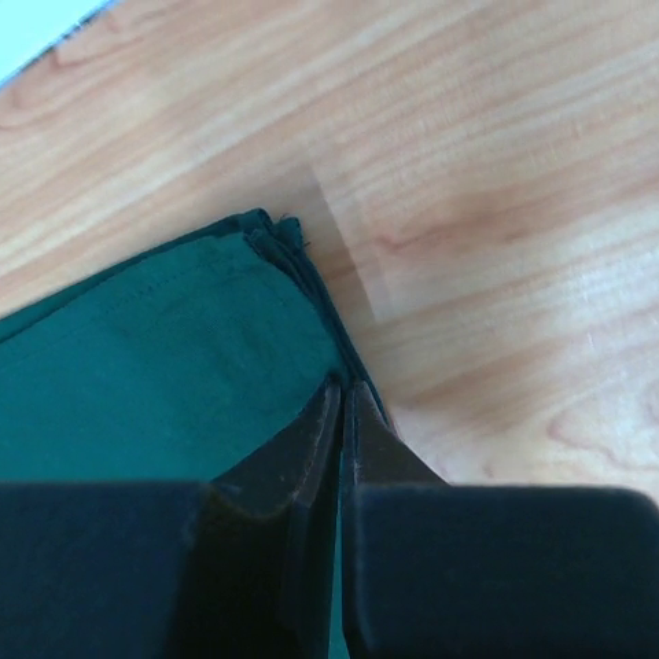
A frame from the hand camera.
Question: Is the gap between the fingertips and the green cloth seen at [157, 370] smaller than 14 cm? Return JSON.
Answer: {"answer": true}

